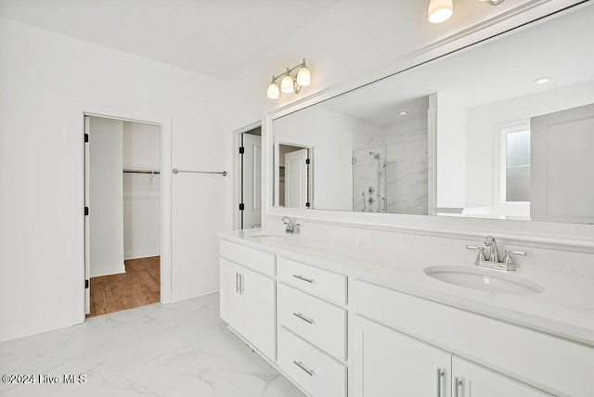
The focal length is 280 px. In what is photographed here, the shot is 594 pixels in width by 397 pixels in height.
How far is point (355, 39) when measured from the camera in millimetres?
1866

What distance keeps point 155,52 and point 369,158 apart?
2490 millimetres

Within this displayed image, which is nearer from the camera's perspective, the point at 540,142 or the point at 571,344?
the point at 571,344

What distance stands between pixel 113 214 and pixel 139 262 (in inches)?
40.2

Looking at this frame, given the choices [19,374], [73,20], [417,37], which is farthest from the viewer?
[73,20]

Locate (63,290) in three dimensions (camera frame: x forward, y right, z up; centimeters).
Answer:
(253, -214, -85)

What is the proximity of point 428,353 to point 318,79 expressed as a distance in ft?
6.28

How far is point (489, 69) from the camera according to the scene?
1.30 meters

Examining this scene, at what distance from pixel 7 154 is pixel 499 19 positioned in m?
3.49

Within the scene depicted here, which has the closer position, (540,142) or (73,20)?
(540,142)

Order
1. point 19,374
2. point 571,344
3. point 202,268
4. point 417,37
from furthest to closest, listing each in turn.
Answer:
point 202,268 → point 19,374 → point 417,37 → point 571,344

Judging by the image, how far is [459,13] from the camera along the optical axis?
1332 millimetres

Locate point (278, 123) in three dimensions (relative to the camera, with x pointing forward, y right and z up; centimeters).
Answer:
(267, -18, 72)

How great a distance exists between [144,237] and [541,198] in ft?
17.8

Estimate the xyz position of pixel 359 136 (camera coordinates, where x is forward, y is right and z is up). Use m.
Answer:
(1.93, 0.44, 0.43)

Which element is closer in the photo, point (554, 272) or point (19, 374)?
point (554, 272)

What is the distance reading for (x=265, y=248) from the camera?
5.86ft

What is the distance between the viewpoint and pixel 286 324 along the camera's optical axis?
1.64 meters

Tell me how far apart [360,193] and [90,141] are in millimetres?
3987

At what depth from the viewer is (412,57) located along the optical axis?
155cm

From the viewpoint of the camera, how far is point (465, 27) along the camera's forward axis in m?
1.31

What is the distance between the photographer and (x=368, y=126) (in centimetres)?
187

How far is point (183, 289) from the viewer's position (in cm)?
321
